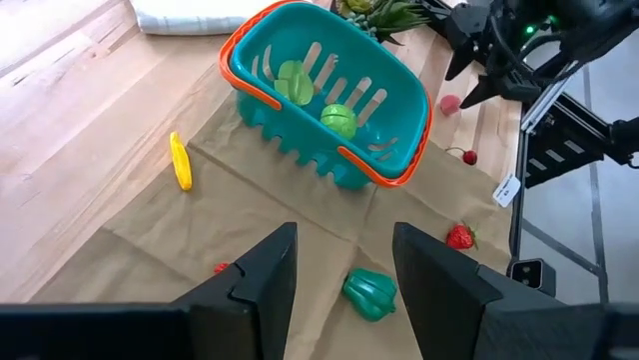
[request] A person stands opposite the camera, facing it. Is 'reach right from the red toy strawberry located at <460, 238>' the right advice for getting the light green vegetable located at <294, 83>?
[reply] yes
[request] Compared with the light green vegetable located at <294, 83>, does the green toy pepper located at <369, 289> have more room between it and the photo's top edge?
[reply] yes
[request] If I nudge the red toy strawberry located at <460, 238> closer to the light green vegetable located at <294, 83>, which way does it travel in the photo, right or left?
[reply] left
